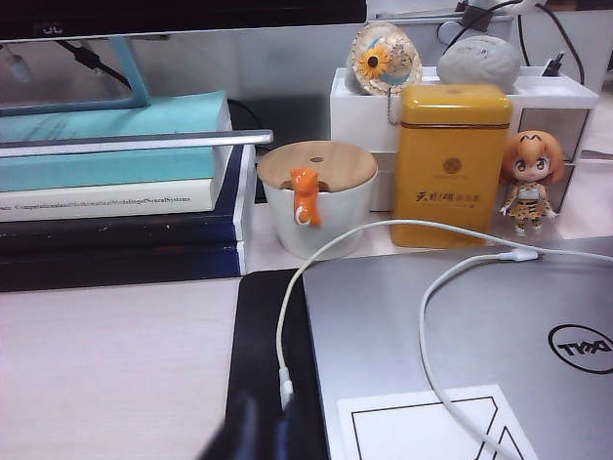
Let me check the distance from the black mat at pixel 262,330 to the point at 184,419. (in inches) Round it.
Looks like 3 in.
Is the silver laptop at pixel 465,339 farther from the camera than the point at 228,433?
Yep
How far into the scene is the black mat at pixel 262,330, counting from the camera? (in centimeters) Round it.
The camera is 32 cm from the black mat at pixel 262,330.
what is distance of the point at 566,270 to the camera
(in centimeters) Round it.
The point at 566,270 sits about 35 cm away.
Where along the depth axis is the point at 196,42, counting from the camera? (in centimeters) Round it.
Roughly 54 cm from the viewpoint.
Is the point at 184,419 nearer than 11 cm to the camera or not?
Nope
